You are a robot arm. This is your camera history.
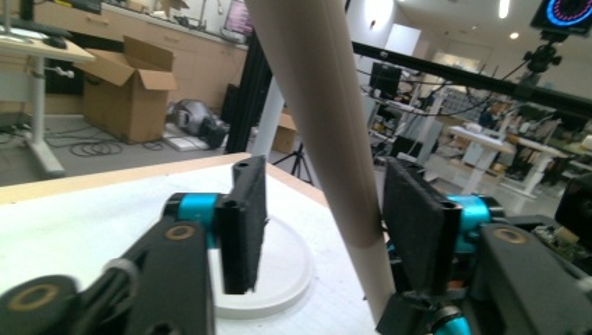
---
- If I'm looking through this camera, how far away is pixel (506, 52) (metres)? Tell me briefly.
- I'd estimate 3.93 m.
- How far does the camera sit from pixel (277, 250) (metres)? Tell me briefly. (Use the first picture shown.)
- Roughly 0.39 m from the viewpoint.
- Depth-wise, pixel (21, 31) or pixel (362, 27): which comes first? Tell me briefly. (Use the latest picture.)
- That's pixel (21, 31).
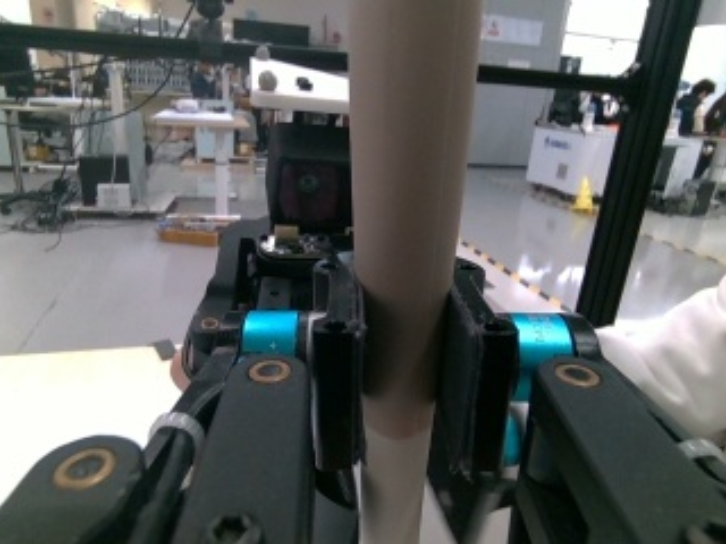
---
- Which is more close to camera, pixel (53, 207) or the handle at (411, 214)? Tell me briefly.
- Looks like the handle at (411, 214).
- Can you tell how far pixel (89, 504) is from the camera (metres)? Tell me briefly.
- Around 0.05 m.
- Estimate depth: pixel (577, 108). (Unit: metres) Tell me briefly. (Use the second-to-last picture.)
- I'd say 0.84 m.
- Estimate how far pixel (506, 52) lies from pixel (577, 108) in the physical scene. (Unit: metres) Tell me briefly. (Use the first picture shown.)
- About 3.89 m, straight-line.
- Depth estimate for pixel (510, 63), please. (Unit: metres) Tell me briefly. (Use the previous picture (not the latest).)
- That's 3.94 m.
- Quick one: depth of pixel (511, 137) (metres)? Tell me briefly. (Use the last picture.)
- The camera is 4.59 m from pixel (511, 137).
